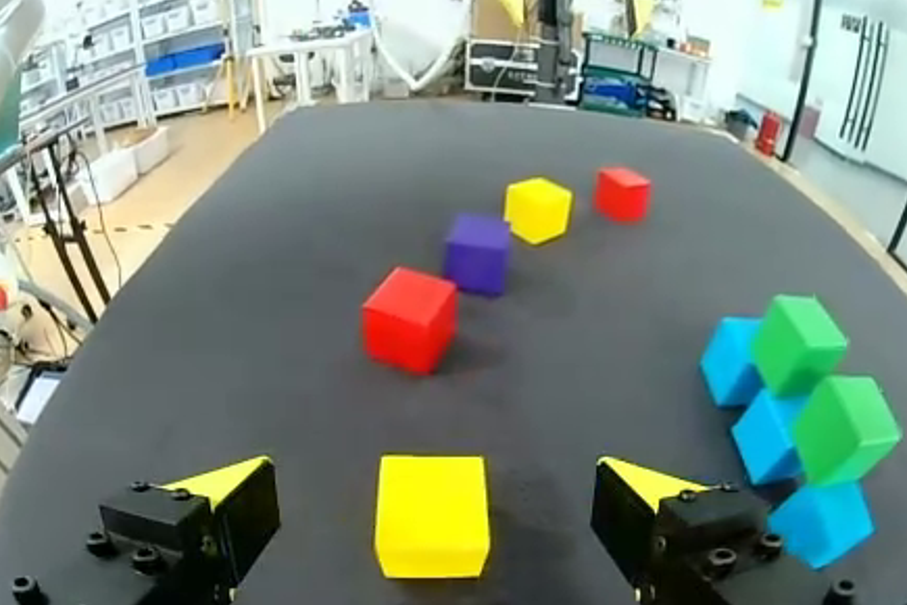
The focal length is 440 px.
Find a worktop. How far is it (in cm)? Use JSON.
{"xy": [232, 307], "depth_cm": 21.6}
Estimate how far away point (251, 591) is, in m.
0.11
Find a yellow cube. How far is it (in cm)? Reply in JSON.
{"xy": [430, 520], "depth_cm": 10.7}
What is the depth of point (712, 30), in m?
3.37
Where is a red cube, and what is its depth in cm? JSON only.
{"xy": [409, 320], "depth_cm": 17.0}
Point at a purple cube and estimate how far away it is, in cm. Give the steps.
Location: (480, 255)
Edge pixels: (473, 292), (482, 216)
Size in pixels = √((482 - 473)² + (292 - 216)²) = 77 px
Real size ≈ 4.1 cm
Distance from the camera = focal length × real size / size in pixels = 440 × 4.1 / 77 = 23.4 cm
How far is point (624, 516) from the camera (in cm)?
8.2
